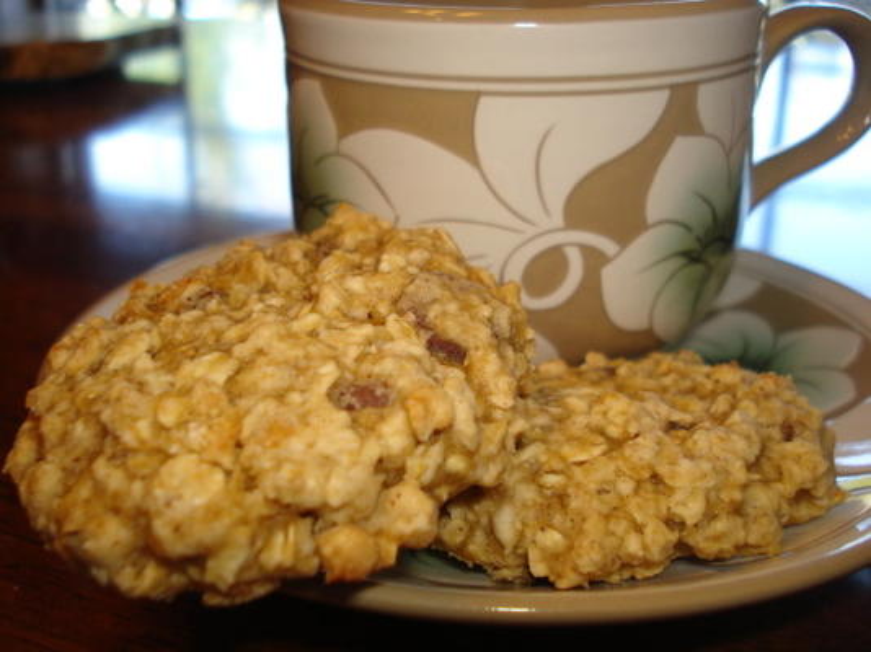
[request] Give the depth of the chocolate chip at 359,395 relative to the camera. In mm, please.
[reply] 208 mm
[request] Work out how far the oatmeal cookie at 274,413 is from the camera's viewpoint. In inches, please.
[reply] 8.0 in
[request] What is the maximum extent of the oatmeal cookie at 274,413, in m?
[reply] 0.074 m
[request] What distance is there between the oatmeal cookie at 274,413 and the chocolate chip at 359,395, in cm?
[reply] 1.2 cm
